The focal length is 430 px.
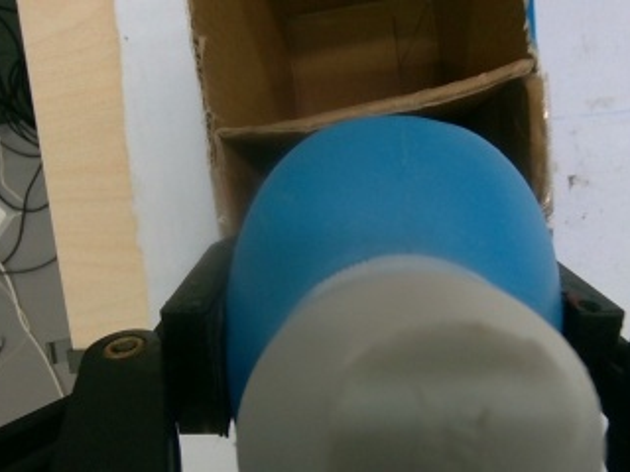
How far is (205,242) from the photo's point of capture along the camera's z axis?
31.5cm

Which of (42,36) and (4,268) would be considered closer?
(42,36)

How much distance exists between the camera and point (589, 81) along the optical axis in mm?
261

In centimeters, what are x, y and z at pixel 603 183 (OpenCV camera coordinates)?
(18.4, -3.3, 26.5)

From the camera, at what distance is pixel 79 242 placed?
1.155ft

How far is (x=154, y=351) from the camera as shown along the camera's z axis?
7.0cm

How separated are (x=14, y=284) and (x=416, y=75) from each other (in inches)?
47.35

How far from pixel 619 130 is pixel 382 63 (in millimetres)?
155

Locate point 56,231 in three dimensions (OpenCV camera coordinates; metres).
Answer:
(-0.212, -0.004, 0.355)

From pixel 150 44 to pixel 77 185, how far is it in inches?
4.99

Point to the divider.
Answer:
[375,105]

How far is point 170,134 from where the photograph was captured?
0.313m

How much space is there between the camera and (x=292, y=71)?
0.282m

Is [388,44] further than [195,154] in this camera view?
No

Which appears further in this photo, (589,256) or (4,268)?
(4,268)

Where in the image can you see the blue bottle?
[384, 215]

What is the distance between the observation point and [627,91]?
25.8 cm

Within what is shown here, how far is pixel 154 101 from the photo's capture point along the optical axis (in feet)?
1.025

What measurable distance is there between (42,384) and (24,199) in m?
0.484
